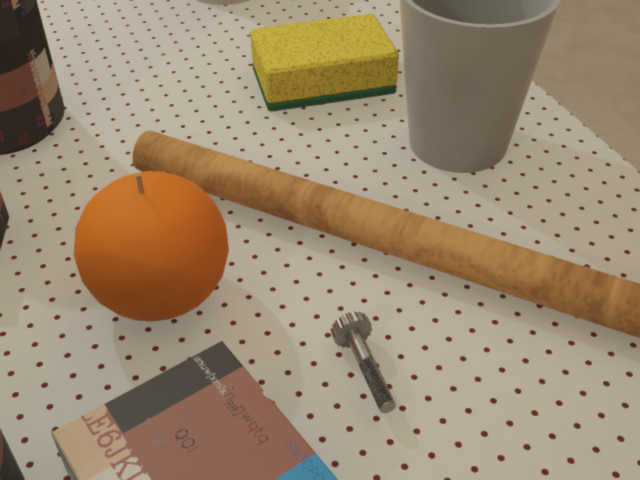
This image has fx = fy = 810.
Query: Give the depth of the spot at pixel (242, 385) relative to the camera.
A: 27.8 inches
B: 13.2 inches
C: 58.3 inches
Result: B
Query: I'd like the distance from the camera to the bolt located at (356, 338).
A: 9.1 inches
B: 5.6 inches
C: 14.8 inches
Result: C
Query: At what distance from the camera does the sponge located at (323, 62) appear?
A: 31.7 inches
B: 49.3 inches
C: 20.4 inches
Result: C
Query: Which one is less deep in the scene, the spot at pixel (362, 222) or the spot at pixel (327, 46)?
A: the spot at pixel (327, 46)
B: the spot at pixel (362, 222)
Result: B
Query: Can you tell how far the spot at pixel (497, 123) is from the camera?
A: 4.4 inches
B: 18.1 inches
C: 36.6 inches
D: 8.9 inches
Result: B
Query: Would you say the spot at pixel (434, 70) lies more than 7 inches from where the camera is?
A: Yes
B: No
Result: A
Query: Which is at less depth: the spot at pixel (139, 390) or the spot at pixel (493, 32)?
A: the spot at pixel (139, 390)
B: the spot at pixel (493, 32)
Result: A
